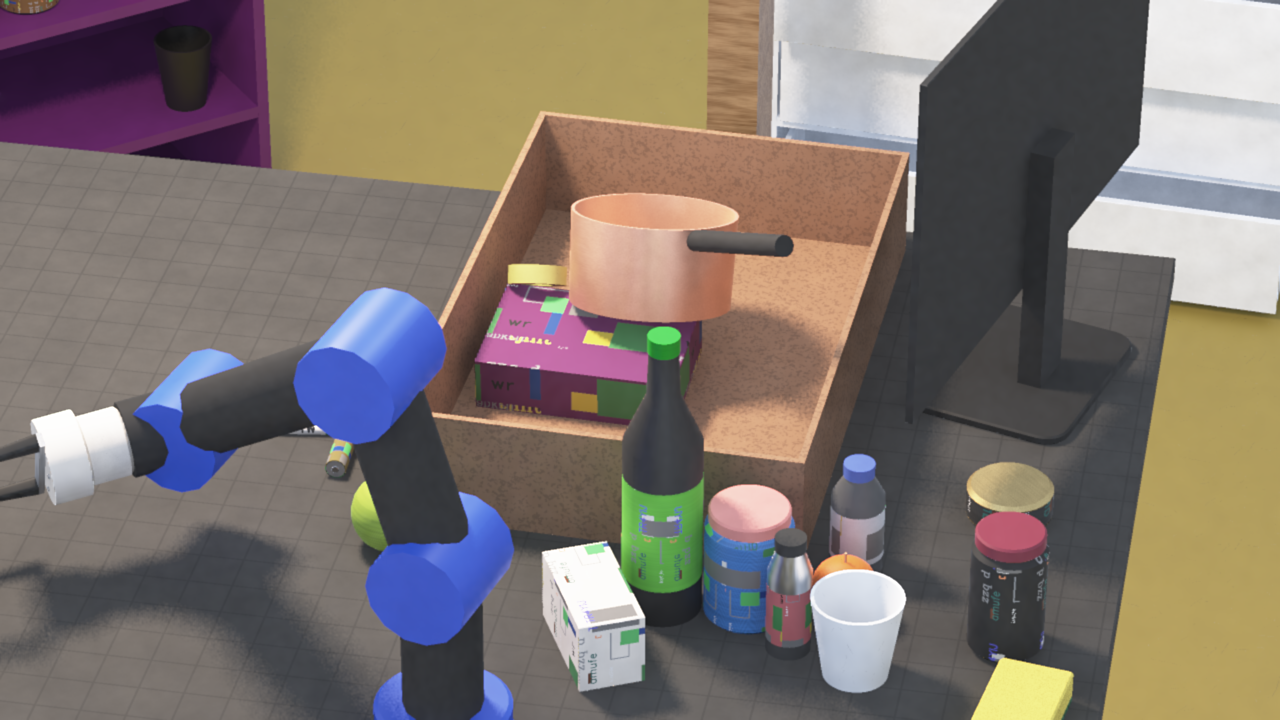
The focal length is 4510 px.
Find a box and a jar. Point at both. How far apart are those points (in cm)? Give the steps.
Box: at (570, 358), depth: about 452.9 cm
Jar: at (1008, 587), depth: about 414.7 cm
Gap in the image plane: about 45.9 cm
Depth gap = 452.9 - 414.7 = 38.2 cm
Total distance = sqrt(gap in the image plane^2 + depth gap^2) = sqrt(45.9^2 + 38.2^2) = 59.7 cm
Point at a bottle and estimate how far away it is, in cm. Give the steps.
Position in the image: (663, 493)
Edge pixels: (622, 476), (703, 476)
Size in the image = 703 - 622 = 81 px
Physical size: about 7.5 cm
Depth = focal length * physical size / size in the image = 4510 * 7.5 / 81 = 417.6 cm
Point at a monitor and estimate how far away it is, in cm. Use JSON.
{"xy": [1014, 210], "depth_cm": 444.5}
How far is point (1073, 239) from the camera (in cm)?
633.1
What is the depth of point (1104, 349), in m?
4.64
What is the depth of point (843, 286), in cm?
475.5
